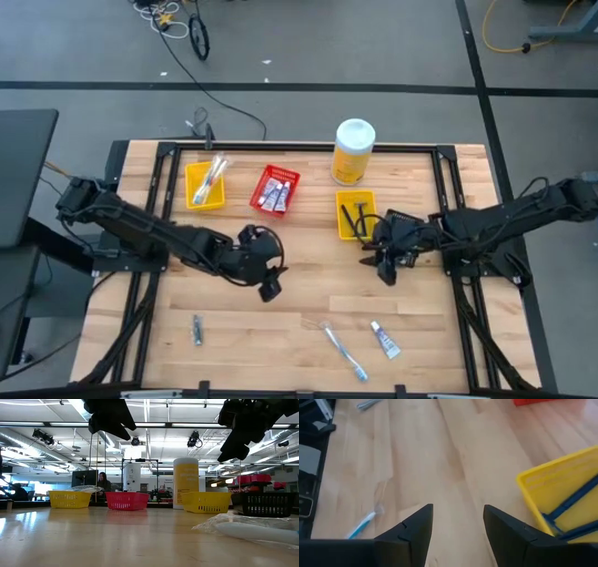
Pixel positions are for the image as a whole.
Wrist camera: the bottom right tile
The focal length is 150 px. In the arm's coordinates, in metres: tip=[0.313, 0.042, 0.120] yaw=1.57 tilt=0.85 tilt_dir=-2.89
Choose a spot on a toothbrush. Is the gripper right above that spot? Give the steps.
Toothbrush: at (364, 524)
Going straight down, the gripper lands at: (479, 533)
Offset right in the picture ≈ -0.203 m
Offset up in the picture ≈ 0.022 m
Picture right, in the arm's axes = (cos(yaw), sin(yaw)) = (cos(1.57), sin(1.57)) = (0.001, 1.000)
Picture up, in the arm's axes = (-sin(yaw), cos(yaw)) = (-1.000, 0.001)
Move = offset right × picture right + offset up × picture up = -0.203 × (0.001, 1.000) + 0.022 × (-1.000, 0.001) = (-0.022, -0.203) m
New position = tip + move = (0.313, 0.042) + (-0.022, -0.203) = (0.291, -0.161) m
Distance to move = √((-0.022)² + (-0.203)²) = 0.204 m
Lined up (within 0.02 m)? 0.204 ≥ 0.02, so no
